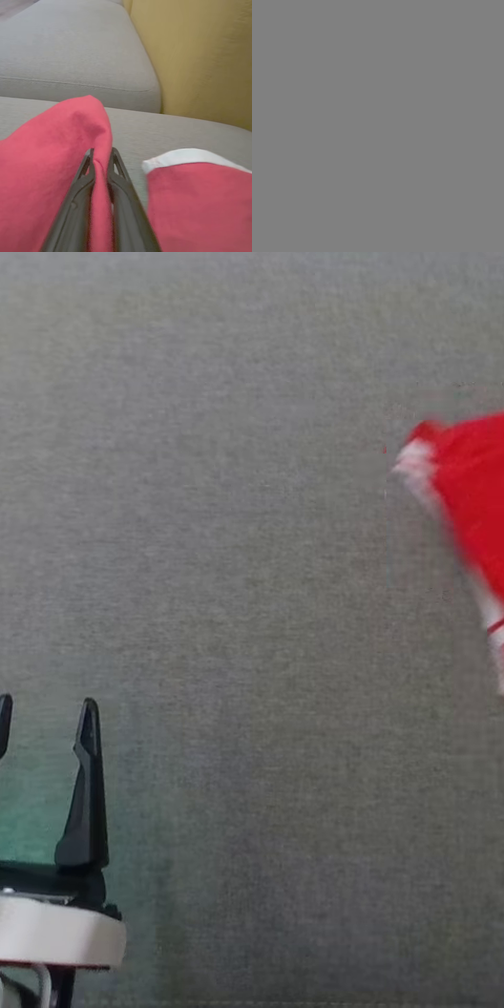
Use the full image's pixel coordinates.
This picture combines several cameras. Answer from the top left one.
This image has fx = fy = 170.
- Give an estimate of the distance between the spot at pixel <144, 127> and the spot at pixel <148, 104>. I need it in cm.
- 19.0 cm
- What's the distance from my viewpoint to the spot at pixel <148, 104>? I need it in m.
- 0.461 m
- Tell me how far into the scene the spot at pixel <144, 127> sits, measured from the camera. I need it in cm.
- 28.1 cm
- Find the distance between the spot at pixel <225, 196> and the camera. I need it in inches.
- 5.8 in
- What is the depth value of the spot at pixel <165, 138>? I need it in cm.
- 26.8 cm
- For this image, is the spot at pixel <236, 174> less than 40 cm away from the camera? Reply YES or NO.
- YES
